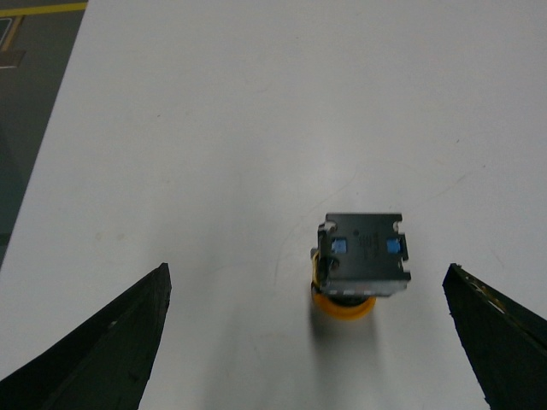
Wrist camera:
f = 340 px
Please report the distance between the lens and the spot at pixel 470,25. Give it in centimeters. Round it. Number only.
33
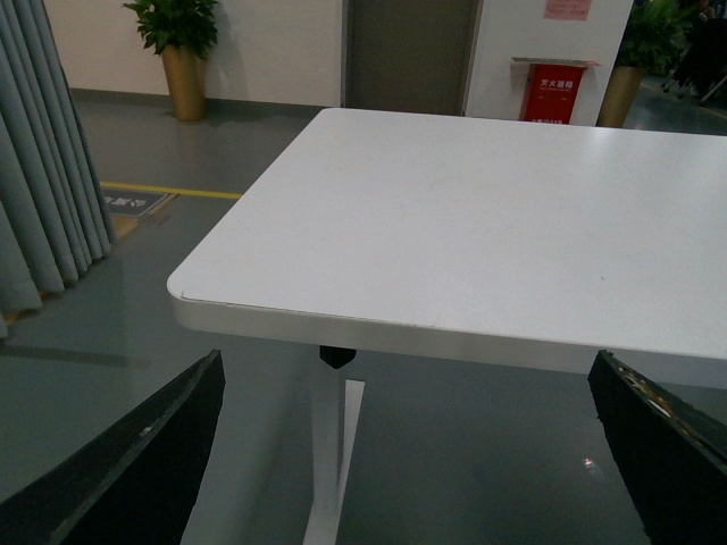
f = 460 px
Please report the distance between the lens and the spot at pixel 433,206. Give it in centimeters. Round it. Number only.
47
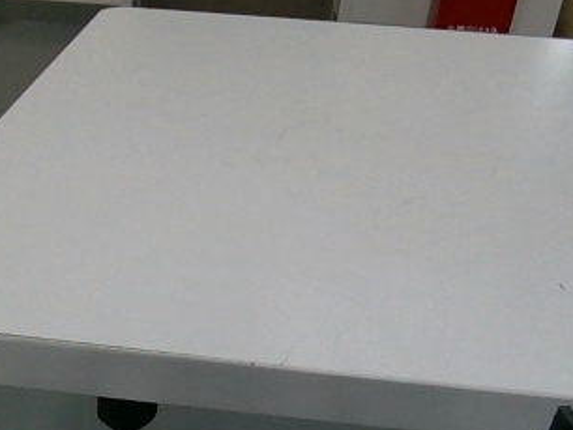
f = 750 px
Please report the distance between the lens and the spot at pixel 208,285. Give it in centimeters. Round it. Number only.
34
